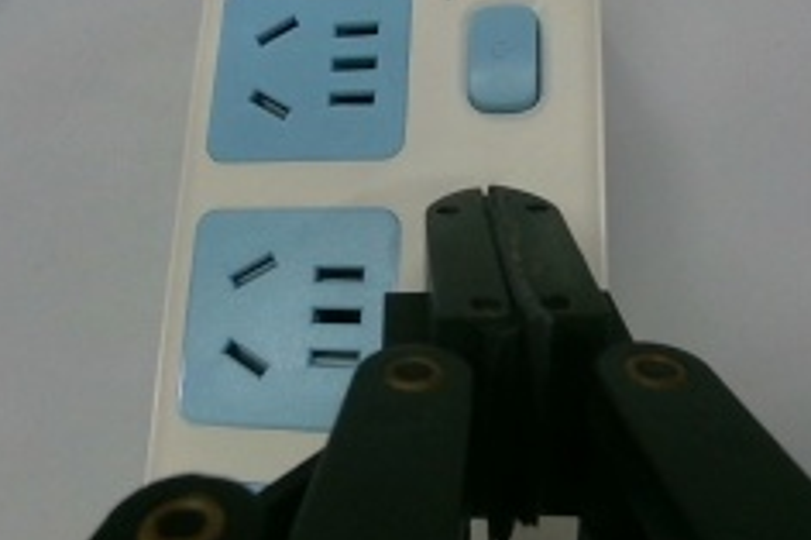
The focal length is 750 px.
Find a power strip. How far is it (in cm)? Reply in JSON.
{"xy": [396, 77], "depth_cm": 12.3}
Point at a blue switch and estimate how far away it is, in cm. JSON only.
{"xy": [503, 56], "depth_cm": 11.9}
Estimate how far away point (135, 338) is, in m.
0.151
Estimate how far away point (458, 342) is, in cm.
7.7
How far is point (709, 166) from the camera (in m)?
0.141
